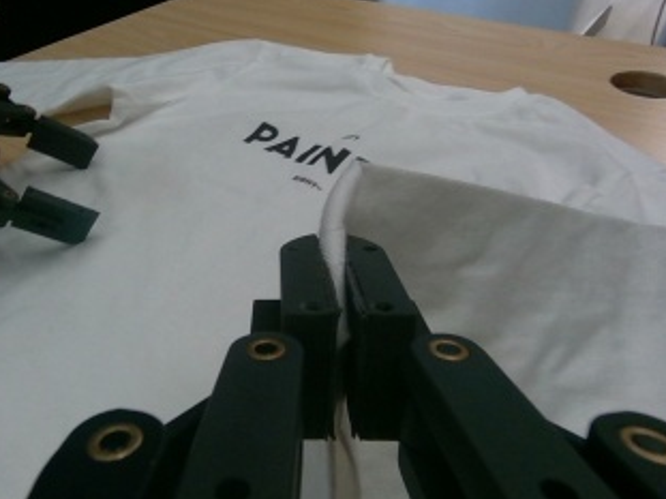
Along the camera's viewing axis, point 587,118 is 35 cm out.
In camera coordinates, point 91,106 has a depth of 35 cm.
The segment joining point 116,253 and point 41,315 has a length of 5 cm.
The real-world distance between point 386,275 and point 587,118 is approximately 32 cm.
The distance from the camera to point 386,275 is 9 cm.
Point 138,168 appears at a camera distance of 31 cm.
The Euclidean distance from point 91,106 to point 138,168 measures 9 cm.
